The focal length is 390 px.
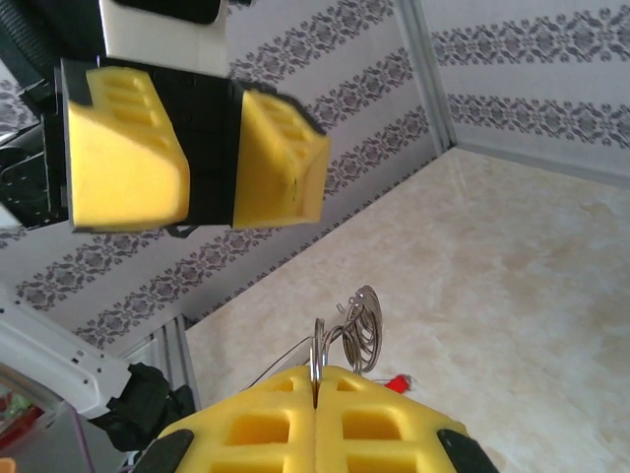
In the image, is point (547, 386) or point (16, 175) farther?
point (547, 386)

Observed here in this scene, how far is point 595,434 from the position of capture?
358 millimetres

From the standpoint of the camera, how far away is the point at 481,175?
0.746 m

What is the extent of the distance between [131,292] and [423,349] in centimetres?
57.6

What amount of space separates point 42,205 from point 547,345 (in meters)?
0.503

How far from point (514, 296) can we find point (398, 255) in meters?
0.209

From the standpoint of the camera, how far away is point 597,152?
622 millimetres

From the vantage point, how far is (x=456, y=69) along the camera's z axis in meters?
0.786

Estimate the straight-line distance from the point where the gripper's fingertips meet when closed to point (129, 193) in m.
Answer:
0.070

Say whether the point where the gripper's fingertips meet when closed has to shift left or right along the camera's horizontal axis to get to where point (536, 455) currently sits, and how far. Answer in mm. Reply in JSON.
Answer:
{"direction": "right", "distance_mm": 210}

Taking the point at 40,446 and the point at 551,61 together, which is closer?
the point at 551,61

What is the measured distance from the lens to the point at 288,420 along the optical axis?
0.227 feet

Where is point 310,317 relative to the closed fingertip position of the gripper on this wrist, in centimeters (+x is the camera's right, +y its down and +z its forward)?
(-0.8, 9.4, 55.6)

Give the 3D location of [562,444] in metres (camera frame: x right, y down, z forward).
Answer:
(0.234, 0.193, 0.362)

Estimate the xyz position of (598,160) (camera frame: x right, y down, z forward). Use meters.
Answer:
(0.464, -0.132, 0.628)

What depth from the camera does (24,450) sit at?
0.702 m

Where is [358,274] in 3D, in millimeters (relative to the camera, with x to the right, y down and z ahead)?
(76, 59, 681)

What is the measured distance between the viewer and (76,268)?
712mm

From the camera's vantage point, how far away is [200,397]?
0.616m

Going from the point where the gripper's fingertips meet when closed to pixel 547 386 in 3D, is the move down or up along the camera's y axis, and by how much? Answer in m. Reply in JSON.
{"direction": "down", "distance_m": 0.120}

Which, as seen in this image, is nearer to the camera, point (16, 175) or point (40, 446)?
point (16, 175)

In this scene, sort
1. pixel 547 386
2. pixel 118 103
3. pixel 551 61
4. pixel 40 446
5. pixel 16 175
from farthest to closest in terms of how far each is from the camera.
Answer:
1. pixel 40 446
2. pixel 551 61
3. pixel 547 386
4. pixel 16 175
5. pixel 118 103

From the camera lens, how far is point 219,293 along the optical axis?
0.851 meters

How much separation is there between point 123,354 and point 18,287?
234 millimetres

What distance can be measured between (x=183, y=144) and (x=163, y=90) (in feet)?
0.074

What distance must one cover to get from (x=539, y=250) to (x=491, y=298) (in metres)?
0.106

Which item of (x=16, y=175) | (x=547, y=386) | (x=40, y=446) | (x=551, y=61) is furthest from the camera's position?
(x=40, y=446)
